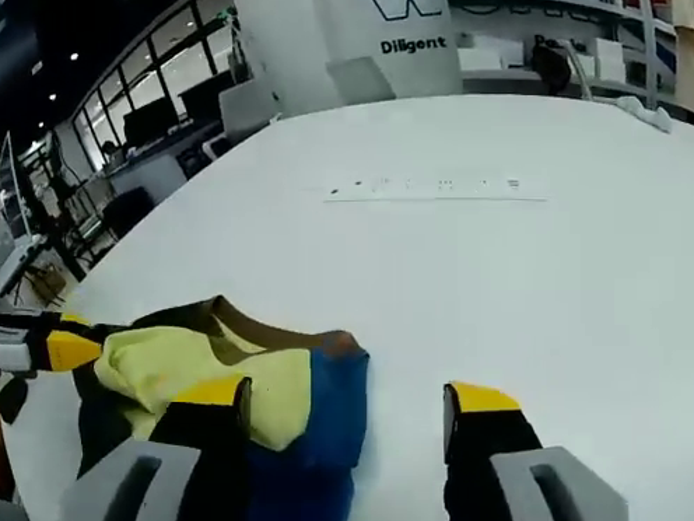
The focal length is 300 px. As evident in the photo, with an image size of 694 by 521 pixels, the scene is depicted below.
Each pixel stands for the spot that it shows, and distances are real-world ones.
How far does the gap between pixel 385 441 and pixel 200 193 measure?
0.58m

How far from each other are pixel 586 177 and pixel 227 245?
19.01 inches

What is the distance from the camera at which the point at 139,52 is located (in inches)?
106.59

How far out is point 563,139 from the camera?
0.38m

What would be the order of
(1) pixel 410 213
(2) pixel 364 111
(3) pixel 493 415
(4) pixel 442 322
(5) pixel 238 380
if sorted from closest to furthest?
(3) pixel 493 415, (5) pixel 238 380, (4) pixel 442 322, (1) pixel 410 213, (2) pixel 364 111

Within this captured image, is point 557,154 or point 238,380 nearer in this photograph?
point 238,380

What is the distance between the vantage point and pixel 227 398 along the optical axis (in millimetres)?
86

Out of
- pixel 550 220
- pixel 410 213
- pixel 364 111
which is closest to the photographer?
pixel 550 220

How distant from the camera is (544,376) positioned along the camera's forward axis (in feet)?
0.47

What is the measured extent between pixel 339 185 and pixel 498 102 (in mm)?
539

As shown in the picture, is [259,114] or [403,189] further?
[259,114]

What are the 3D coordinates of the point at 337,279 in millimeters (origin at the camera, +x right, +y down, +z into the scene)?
(-8, 17, 257)

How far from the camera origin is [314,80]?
202.5 centimetres

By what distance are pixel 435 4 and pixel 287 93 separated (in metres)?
1.45

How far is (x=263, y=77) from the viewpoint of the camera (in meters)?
1.99

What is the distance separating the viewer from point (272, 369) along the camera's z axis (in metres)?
0.15

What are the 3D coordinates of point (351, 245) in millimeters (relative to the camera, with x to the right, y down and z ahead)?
(5, -14, 290)

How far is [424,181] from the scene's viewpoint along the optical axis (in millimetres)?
359

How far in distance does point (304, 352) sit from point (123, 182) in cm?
272.9

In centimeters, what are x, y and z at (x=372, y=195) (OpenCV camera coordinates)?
(3.2, -8.1, 36.0)

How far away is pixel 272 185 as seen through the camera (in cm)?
47.3

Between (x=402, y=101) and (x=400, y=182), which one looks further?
(x=402, y=101)

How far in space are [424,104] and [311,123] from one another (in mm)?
329
